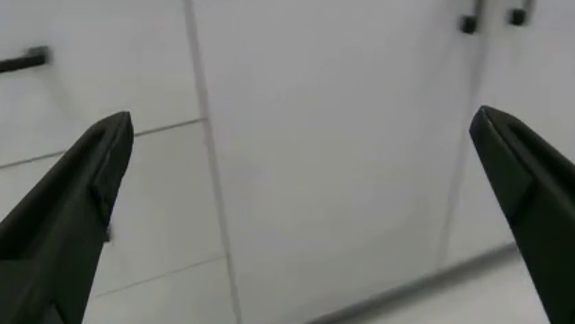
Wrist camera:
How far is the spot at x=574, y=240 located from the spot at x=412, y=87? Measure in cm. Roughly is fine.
approx 55 cm
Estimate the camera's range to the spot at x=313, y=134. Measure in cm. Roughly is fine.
Close to 59 cm.
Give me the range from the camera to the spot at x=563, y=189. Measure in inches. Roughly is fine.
About 4 in.
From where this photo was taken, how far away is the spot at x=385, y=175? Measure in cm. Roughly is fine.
Depth: 68 cm.
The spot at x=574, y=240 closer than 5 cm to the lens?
no
